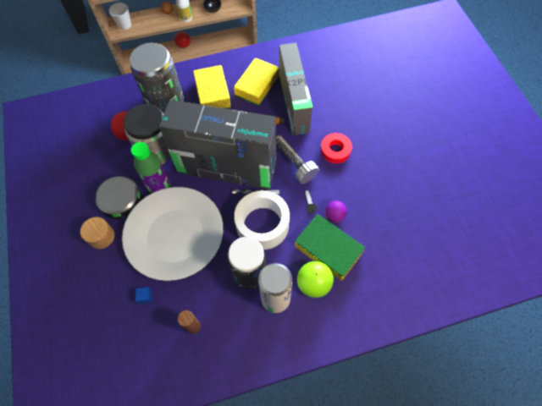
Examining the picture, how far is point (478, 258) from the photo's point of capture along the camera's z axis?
0.826 meters

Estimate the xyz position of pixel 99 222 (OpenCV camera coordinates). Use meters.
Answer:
(-0.329, 0.037, 0.829)

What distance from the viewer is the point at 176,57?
2232 mm

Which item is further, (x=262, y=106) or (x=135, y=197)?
(x=262, y=106)

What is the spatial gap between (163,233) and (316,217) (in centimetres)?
30.2

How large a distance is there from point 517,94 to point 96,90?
98.2 cm

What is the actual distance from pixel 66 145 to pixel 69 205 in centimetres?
15.2

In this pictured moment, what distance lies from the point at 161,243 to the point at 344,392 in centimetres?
103.5

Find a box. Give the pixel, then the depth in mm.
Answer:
[221,143], 774 mm

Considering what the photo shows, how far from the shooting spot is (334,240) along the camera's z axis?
2.671ft

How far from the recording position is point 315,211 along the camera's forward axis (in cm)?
87.1

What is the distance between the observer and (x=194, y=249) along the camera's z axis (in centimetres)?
83.9

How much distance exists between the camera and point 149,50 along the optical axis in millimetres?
881

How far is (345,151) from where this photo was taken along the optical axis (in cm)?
91.3

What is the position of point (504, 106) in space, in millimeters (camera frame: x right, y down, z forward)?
(531, -219, 982)

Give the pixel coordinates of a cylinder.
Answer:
(97, 233)

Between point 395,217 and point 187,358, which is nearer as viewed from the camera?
point 187,358

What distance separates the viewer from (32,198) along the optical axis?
897 millimetres
